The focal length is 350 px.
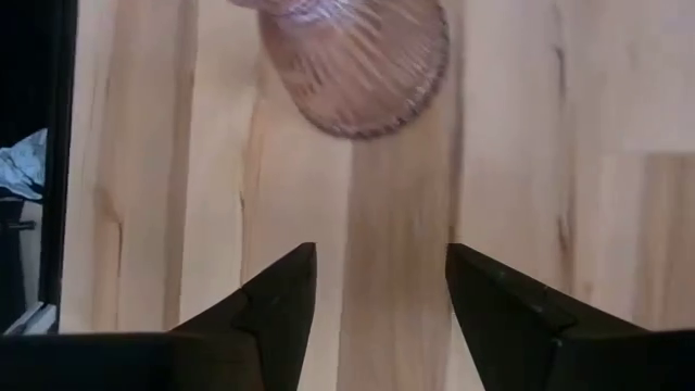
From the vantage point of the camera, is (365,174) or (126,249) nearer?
(365,174)

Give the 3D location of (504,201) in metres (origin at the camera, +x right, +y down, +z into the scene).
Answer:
(0.056, 0.002, 0.129)

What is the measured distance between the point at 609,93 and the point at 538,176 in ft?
0.115

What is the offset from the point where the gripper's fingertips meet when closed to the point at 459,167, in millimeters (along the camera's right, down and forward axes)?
(31, -30, 26)

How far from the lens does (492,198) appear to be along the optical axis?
131 millimetres

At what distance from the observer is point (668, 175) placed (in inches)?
4.37

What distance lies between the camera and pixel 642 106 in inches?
4.48

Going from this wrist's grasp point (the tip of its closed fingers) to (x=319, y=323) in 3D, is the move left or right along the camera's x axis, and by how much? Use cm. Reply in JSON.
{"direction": "left", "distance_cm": 2.5}

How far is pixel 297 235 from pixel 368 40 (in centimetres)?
9.1

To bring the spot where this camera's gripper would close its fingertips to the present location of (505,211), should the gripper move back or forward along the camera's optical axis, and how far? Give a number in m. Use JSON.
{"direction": "forward", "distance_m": 0.020}

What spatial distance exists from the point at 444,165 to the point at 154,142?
16.1 centimetres

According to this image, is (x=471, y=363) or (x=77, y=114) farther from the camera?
(x=77, y=114)

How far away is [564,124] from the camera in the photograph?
0.122m

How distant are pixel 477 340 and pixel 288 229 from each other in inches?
3.97

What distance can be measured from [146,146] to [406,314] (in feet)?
0.558

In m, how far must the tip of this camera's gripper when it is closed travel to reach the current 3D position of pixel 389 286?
0.041

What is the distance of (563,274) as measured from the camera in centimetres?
12.2

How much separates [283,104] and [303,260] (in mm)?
97

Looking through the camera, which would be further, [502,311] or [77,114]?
[77,114]

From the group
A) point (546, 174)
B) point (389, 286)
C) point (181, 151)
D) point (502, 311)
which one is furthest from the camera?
point (181, 151)

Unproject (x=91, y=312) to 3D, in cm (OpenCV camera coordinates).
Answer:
(-16.5, 7.3, 21.9)

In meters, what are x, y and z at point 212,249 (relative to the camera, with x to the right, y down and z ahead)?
(-0.073, 0.027, 0.181)

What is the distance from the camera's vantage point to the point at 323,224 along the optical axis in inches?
6.18

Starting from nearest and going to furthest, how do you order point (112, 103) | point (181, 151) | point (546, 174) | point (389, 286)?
point (546, 174)
point (389, 286)
point (181, 151)
point (112, 103)

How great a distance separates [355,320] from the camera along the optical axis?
152 millimetres

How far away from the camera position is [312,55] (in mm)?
159

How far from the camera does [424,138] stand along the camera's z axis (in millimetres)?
140
